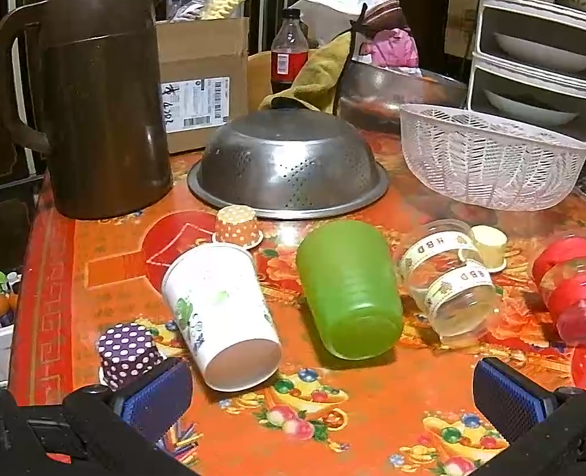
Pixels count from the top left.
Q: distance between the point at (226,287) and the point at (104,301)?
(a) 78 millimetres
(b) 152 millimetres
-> (b) 152 millimetres
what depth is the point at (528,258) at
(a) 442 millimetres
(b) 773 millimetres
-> (a) 442 millimetres
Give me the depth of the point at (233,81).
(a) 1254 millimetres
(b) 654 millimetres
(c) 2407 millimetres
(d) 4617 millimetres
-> (b) 654 millimetres
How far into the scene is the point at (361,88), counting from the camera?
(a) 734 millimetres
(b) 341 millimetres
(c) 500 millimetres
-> (a) 734 millimetres
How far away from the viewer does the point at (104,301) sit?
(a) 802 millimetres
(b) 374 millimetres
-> (b) 374 millimetres
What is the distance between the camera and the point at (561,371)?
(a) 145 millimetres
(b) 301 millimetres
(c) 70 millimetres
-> (b) 301 millimetres
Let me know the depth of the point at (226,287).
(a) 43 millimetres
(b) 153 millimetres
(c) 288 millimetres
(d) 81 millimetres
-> (c) 288 millimetres
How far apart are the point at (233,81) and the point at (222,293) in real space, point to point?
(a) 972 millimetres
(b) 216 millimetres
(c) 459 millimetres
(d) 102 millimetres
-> (c) 459 millimetres
